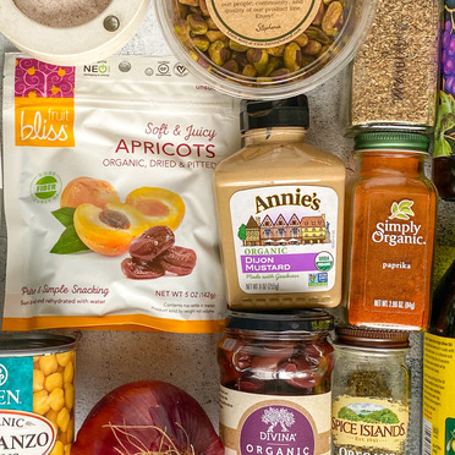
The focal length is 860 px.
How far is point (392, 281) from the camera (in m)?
0.495
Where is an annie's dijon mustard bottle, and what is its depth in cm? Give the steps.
Location: (280, 213)
Endpoints: (273, 100), (285, 306)
Apparent span = √((285 − 273)² + (306 − 100)²) = 206 px
Actual span ≈ 12.2 cm
Depth = focal length × actual span ÷ apparent span = 860 × 12.2 ÷ 206 = 50.9 cm
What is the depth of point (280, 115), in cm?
50.0
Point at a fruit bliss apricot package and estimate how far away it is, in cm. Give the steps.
Location: (113, 196)
Endpoints: (108, 59), (120, 328)
Apparent span = √((120 − 108)² + (328 − 59)²) = 269 px
Actual span ≈ 16.9 cm
Depth = focal length × actual span ÷ apparent span = 860 × 16.9 ÷ 269 = 54.0 cm
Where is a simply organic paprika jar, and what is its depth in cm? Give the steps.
Location: (390, 230)
Endpoints: (388, 325), (393, 132)
Apparent span = √((393 − 388)² + (325 − 132)²) = 193 px
Actual span ≈ 11.2 cm
Depth = focal length × actual span ÷ apparent span = 860 × 11.2 ÷ 193 = 49.9 cm
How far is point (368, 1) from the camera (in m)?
0.490
